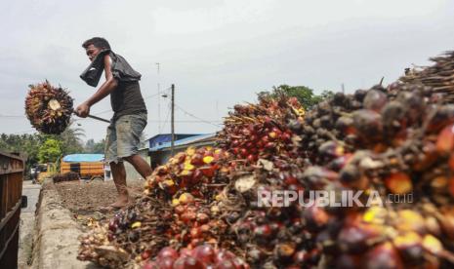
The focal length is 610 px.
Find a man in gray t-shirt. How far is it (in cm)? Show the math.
Position in the image: (122, 111)
Opposite edges: (101, 37), (128, 201)
Span in pixels = sqrt((128 - 101)**2 + (201 - 37)**2) = 166 px
Actual span ~ 134.3 cm
Distance = focal length * actual span / span in pixels = 610 * 134.3 / 166 = 493.5 cm
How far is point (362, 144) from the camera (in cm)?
264.3
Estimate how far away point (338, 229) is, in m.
2.525
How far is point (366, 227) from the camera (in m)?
2.502
